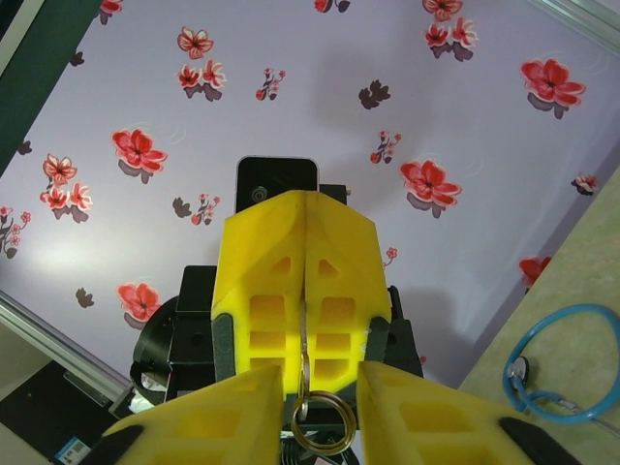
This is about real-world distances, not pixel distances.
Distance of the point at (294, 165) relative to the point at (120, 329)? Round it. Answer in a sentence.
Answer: In the real scene, the point at (120, 329) and the point at (294, 165) are separated by 69 centimetres, point to point.
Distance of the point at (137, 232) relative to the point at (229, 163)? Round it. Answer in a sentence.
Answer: The point at (137, 232) lies at a distance from the point at (229, 163) of about 22 centimetres.
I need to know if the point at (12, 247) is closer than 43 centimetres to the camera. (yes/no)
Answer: No.
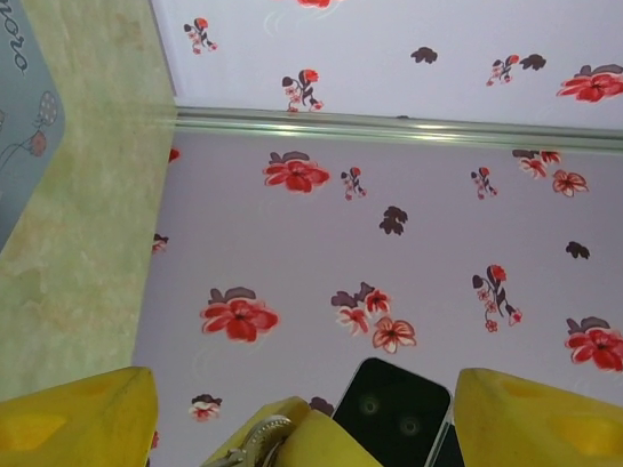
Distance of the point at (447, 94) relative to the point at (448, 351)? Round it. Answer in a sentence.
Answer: In the real scene, the point at (448, 351) and the point at (447, 94) are separated by 44 centimetres, point to point.
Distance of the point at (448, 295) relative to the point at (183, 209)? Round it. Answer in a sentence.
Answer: The point at (448, 295) lies at a distance from the point at (183, 209) of about 47 centimetres.
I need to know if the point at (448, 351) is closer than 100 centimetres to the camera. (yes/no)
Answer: Yes.
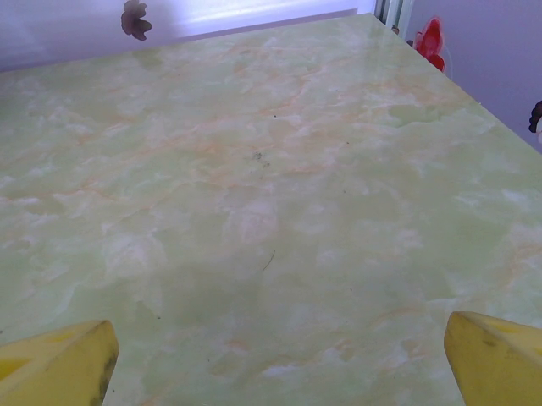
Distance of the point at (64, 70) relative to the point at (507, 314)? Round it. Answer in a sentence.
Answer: In the real scene, the point at (507, 314) and the point at (64, 70) are separated by 43 centimetres, point to point.
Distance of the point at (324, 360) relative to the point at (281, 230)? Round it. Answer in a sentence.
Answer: The point at (324, 360) lies at a distance from the point at (281, 230) of about 8 centimetres.
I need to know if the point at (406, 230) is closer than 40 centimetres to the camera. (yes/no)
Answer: Yes.
